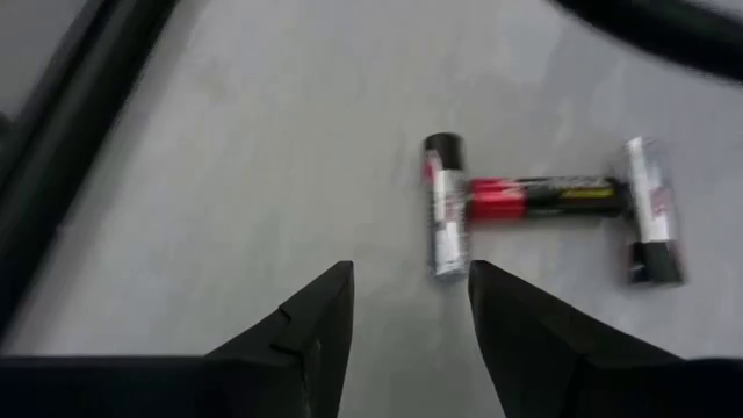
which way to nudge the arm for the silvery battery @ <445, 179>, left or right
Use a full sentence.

From the hand's current position, the silvery battery @ <445, 179> is to the right.

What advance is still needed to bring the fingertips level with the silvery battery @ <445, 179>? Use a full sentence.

The axial distance from the jaws to the silvery battery @ <445, 179> is 2 cm.

